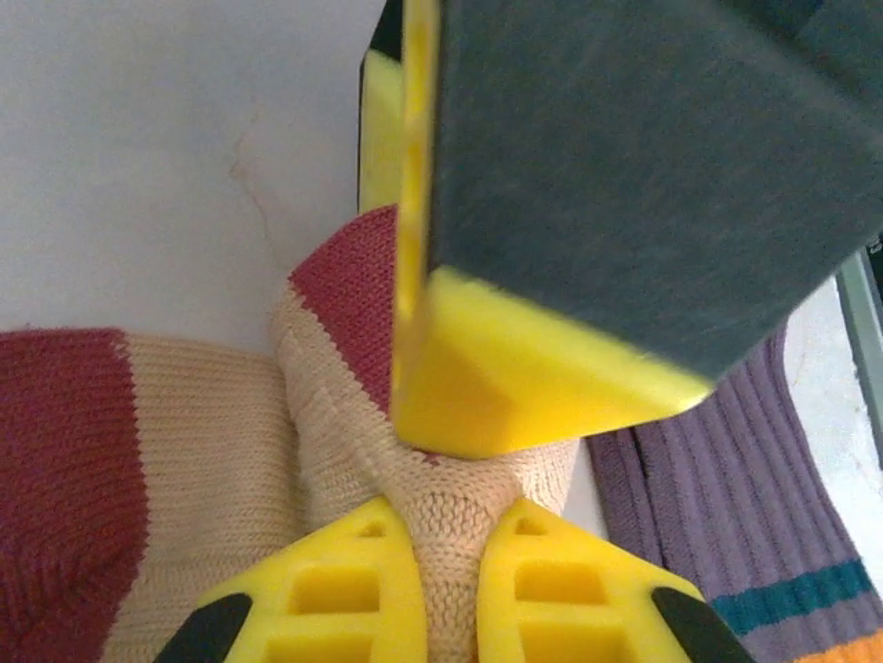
Prompt: Whether the cream sock at pixel (x=209, y=457) is to the gripper's right.
A) Yes
B) No
Response: B

Prompt: How deep is the cream sock at pixel (x=209, y=457) relative to the fingertips, in the gripper's pointing direction?
Response: 0.011 m

